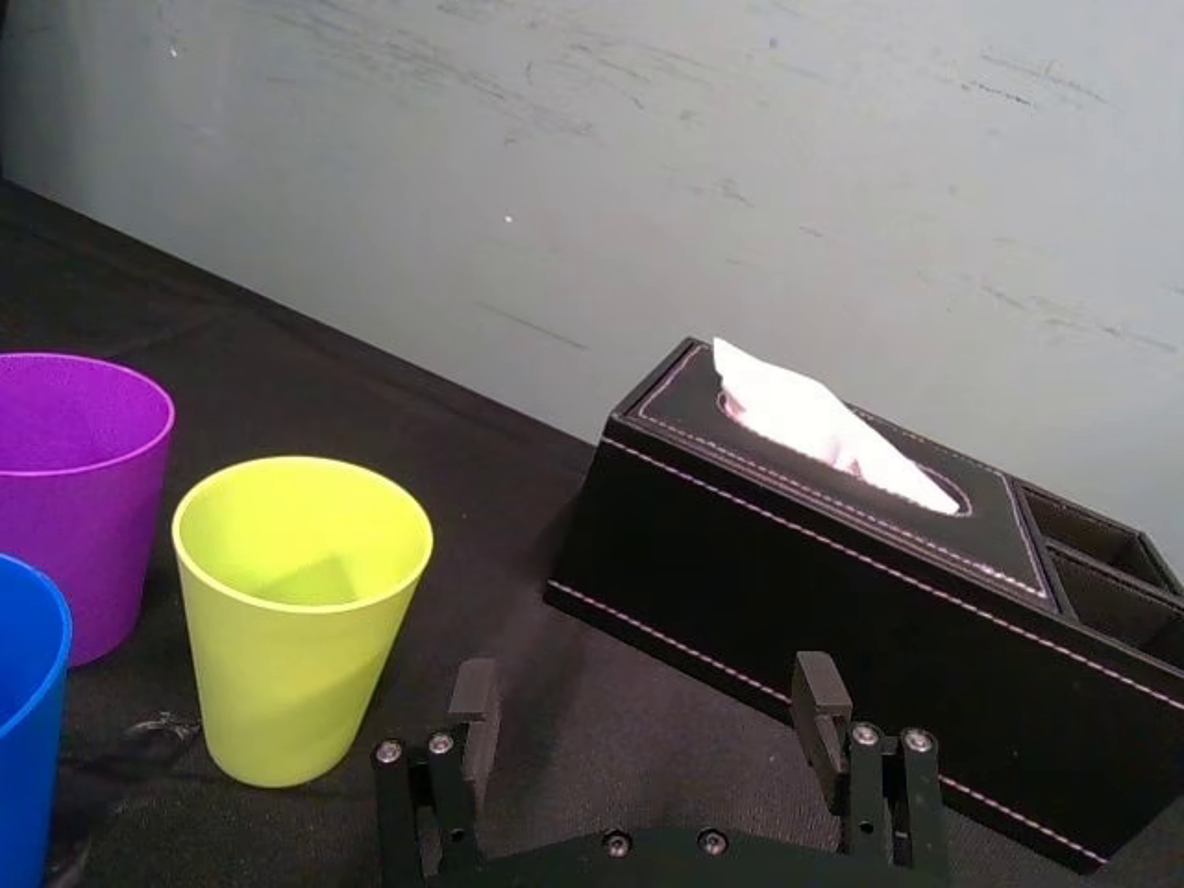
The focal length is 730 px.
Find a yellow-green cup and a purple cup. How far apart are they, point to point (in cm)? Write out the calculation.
Yellow-green cup: pixel (302, 550), depth ≈ 22.5 cm
Purple cup: pixel (84, 420), depth ≈ 23.2 cm
Gap across the image ≈ 8.4 cm
Depth gap = 23.2 − 22.5 = 0.7 cm
Distance = √(gap across the image² + depth gap²) = √(8.4² + 0.7²) = 8.4 cm
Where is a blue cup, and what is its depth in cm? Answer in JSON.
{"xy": [34, 615], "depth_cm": 15.3}
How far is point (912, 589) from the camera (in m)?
0.26
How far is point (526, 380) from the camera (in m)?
0.74
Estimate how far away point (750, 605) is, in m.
0.28
